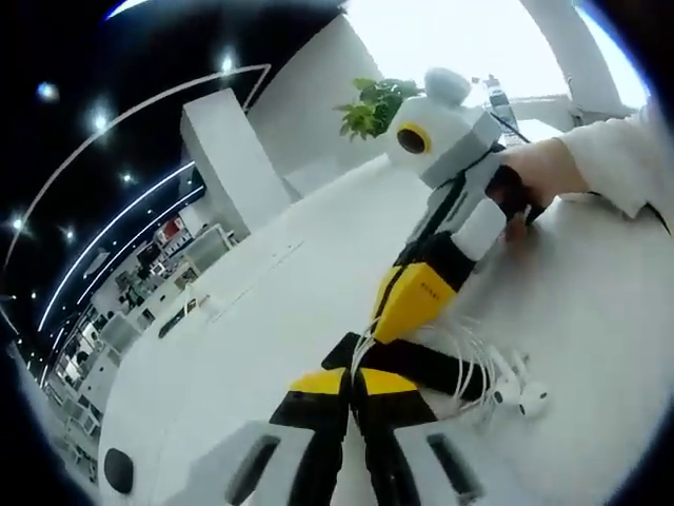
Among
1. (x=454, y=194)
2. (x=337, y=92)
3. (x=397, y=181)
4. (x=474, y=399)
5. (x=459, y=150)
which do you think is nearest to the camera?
(x=474, y=399)

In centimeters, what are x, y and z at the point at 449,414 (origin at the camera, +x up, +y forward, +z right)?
(-7.2, 8.3, 4.9)

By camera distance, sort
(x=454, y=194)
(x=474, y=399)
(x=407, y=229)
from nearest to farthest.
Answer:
(x=474, y=399)
(x=454, y=194)
(x=407, y=229)

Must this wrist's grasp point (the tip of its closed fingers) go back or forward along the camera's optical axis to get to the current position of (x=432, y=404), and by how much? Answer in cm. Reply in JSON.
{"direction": "back", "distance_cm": 3.2}

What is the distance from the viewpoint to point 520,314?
0.342ft

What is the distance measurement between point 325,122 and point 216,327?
2.75 m

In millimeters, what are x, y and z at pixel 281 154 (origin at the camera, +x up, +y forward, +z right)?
(1801, 3148, -1070)

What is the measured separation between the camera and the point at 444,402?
0.09m

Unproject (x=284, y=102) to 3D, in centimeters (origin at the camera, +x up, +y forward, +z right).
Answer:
(228.5, 240.2, -88.6)

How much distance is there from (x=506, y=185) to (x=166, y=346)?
0.57 metres

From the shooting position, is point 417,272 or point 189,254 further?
point 189,254

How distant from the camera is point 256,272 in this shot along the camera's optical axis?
0.41 metres

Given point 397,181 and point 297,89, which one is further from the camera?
point 297,89

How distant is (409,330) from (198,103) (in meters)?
3.14

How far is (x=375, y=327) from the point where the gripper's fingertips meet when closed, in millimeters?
24

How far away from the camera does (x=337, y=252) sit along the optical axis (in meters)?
0.30

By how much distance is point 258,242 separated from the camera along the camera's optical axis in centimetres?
65.5

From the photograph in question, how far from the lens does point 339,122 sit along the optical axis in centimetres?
222.3

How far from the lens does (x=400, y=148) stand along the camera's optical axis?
0.504ft

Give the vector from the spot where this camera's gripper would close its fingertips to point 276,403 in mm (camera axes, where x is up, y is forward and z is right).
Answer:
(-48, 9, -49)

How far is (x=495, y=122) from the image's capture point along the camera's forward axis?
0.10m

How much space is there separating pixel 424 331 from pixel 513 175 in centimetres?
11.6

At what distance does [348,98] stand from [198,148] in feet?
6.09

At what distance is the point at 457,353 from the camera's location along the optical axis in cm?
11.0

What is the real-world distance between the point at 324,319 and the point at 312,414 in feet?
0.42

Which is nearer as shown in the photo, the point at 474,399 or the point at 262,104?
the point at 474,399

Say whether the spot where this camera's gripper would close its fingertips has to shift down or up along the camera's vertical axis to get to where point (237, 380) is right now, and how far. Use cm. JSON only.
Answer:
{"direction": "down", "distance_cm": 5.5}
